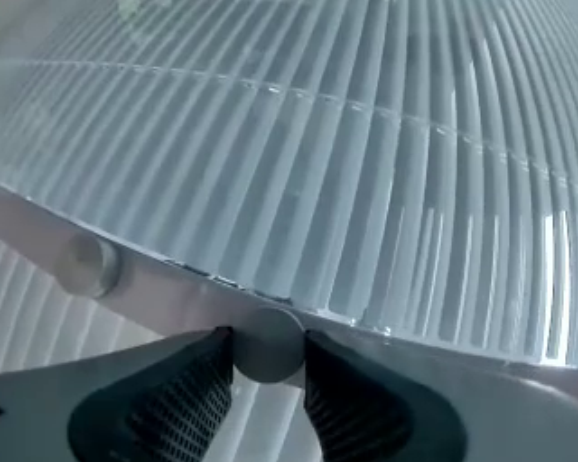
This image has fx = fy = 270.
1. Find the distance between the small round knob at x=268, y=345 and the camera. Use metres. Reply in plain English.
The camera is 0.112 m from the small round knob at x=268, y=345.
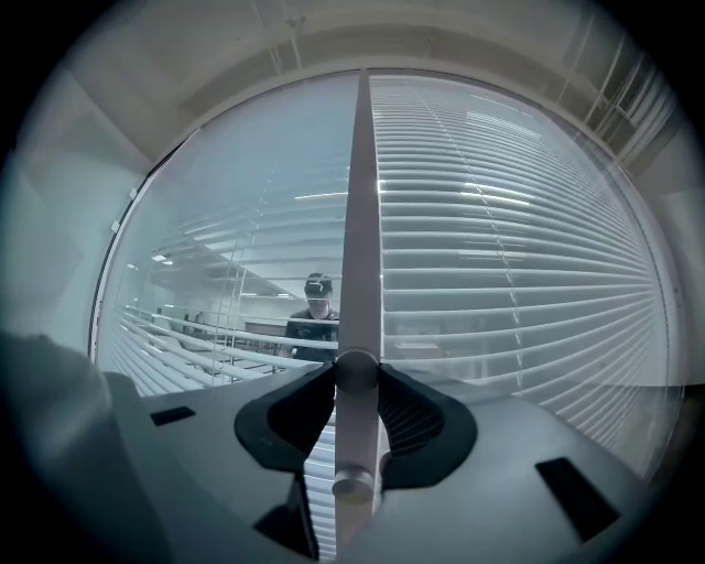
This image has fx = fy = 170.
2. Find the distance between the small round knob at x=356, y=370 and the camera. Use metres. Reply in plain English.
The camera is 0.106 m from the small round knob at x=356, y=370.
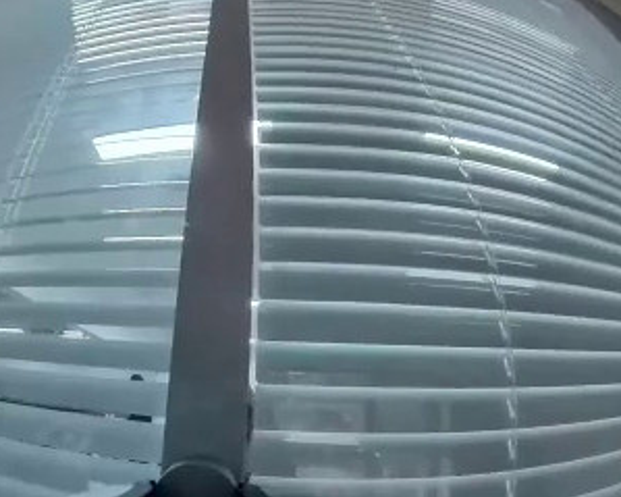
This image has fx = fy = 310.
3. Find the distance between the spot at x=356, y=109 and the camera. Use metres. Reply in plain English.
The camera is 0.229 m from the spot at x=356, y=109.
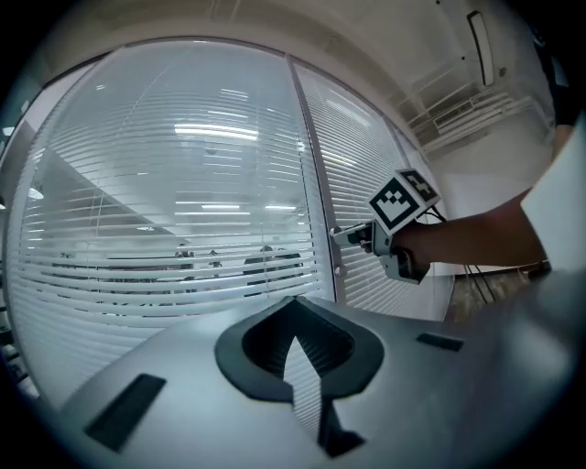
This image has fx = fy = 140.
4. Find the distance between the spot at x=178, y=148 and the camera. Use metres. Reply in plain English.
The camera is 0.211 m from the spot at x=178, y=148.
